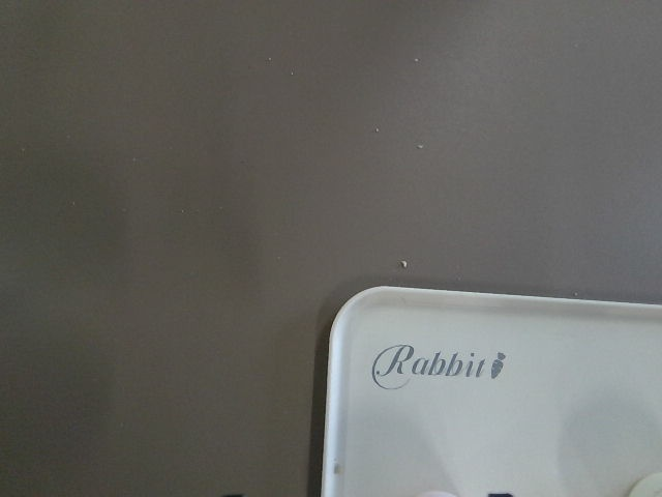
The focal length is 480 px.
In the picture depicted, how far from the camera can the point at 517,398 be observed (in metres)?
0.310

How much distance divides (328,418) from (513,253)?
0.164 meters

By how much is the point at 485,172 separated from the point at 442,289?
0.087 meters

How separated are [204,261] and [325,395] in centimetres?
11.1

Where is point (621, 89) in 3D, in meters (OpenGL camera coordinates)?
(0.214, 0.120, -0.354)

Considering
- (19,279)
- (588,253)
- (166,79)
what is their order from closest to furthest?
(19,279), (166,79), (588,253)

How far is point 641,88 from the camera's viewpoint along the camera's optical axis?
357mm

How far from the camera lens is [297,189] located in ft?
1.016

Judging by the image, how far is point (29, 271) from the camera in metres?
0.281

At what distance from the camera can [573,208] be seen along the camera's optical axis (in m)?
0.336

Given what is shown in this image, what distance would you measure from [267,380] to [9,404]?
5.69 inches

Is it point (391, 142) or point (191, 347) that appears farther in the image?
point (391, 142)

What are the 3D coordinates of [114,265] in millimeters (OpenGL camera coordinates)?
(-130, -9, -288)

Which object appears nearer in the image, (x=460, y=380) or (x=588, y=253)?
(x=460, y=380)

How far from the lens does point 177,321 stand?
0.289 meters

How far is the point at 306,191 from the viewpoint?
0.311 metres

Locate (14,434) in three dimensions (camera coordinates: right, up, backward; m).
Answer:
(-0.177, -0.103, -0.268)

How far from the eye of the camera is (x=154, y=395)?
0.923ft

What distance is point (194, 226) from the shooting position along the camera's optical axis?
0.298 metres

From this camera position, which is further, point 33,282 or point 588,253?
point 588,253

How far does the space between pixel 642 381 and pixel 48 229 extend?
15.50 inches

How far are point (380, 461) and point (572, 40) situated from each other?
1.068ft

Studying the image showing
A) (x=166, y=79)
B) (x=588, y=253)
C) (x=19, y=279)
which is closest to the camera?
(x=19, y=279)
